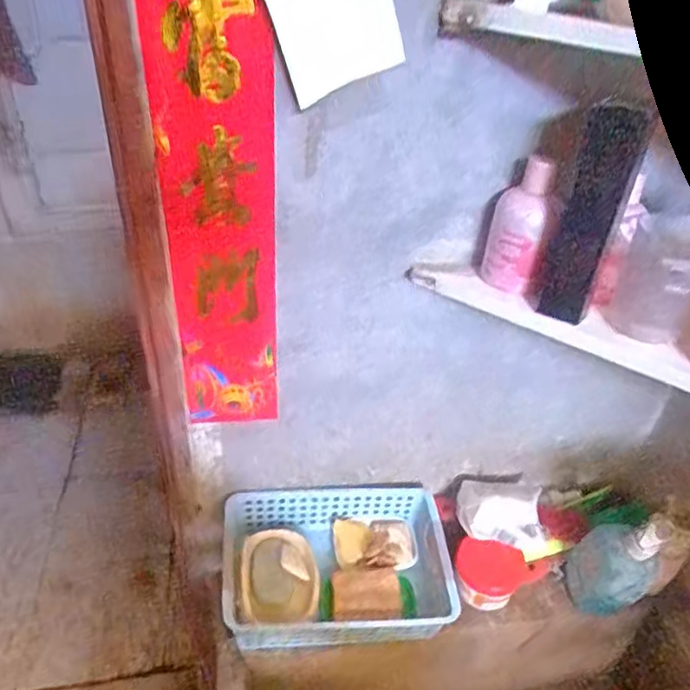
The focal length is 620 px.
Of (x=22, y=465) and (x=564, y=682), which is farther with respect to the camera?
(x=22, y=465)

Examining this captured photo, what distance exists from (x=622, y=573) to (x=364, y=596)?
298mm

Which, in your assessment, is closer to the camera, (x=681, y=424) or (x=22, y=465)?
(x=681, y=424)

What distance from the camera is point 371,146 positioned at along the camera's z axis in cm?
54.1

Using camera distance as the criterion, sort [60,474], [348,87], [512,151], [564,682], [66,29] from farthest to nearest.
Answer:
[60,474]
[66,29]
[564,682]
[512,151]
[348,87]

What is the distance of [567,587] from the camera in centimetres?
79.0

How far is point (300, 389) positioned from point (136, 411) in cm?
111.9

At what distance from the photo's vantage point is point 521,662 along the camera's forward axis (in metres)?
0.817

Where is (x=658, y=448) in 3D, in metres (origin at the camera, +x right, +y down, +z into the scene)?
(0.419, 0.139, 0.828)

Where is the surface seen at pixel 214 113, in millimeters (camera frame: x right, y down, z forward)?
(-117, -207, 556)

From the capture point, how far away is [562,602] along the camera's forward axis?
2.608ft

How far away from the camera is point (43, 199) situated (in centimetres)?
189.1

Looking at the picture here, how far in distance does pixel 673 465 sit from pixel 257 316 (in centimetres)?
57.7

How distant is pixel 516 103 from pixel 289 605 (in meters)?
0.576

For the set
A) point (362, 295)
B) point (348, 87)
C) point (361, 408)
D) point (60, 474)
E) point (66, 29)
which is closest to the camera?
point (348, 87)

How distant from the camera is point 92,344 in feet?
6.431

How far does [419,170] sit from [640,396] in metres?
0.441

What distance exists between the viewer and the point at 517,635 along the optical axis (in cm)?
77.7

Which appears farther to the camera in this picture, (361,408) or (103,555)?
(103,555)

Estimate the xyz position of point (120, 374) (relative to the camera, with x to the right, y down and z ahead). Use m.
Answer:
(-0.659, 0.085, 1.821)

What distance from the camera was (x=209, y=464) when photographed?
752 mm

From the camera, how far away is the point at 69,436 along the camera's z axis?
1766 millimetres

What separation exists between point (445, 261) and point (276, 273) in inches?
6.69
